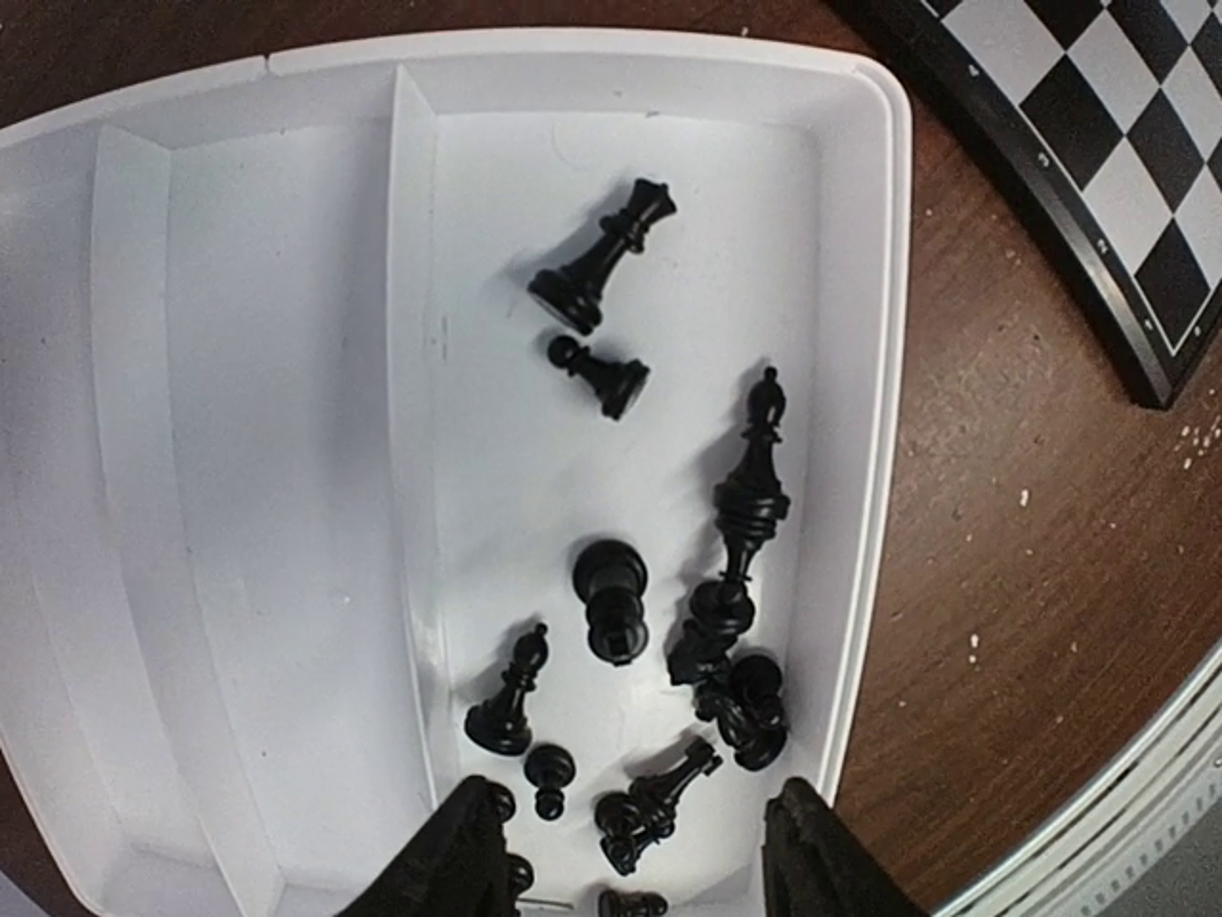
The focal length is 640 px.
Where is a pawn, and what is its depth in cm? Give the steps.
Location: (617, 383)
Opposite edges: (552, 364), (639, 394)
Apparent size = sqrt((639 - 552)^2 + (394 - 364)^2) = 92 px
Physical size ≈ 2.2 cm
Distance = focal length * physical size / apparent size = 640 * 2.2 / 92 = 15.3 cm
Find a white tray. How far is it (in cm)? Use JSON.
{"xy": [302, 472], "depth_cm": 15.7}
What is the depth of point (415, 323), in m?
0.14
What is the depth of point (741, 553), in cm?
15.6
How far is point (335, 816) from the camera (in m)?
0.18
